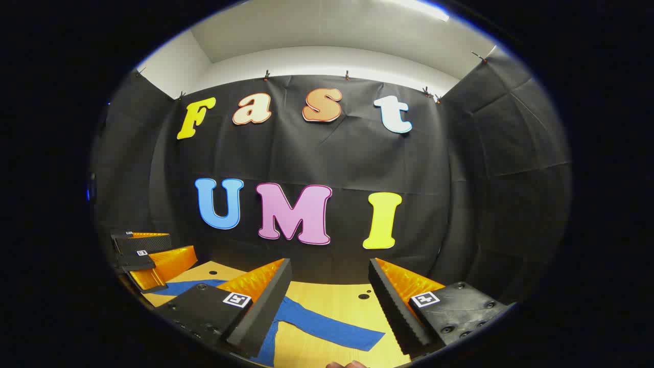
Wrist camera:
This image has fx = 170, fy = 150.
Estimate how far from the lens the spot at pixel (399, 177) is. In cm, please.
Approximately 77.3cm

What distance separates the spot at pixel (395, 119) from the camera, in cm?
Approximately 79.6cm

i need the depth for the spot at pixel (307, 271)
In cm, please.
Approximately 76.9cm

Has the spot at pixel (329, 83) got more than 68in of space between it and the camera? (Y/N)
N

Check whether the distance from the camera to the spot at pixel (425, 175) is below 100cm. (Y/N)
Y

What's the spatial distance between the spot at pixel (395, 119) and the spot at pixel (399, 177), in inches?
Approximately 14.9in

